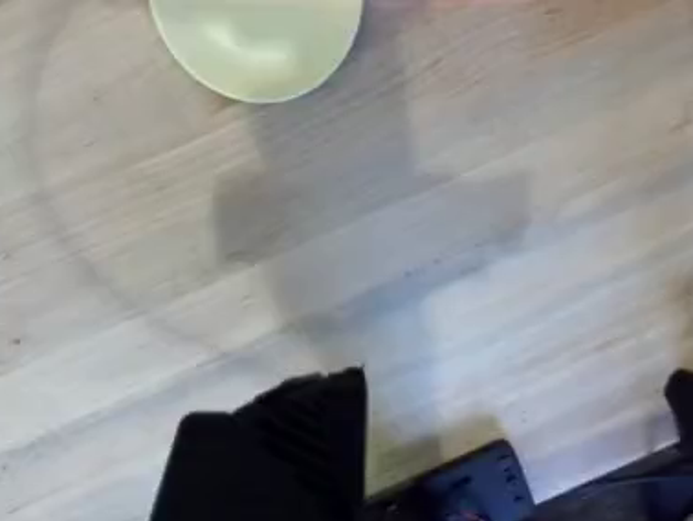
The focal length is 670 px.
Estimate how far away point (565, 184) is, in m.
0.44
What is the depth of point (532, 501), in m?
0.52
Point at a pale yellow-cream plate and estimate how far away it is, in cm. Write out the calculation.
Position in the image: (257, 43)
Edges: (169, 52), (349, 52)
Span in pixels = 349 − 169 = 180 px
Physical span ≈ 10.0 cm
Depth = focal length × physical span ÷ span in pixels = 670 × 10.0 ÷ 180 = 37.2 cm
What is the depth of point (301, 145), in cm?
40.3
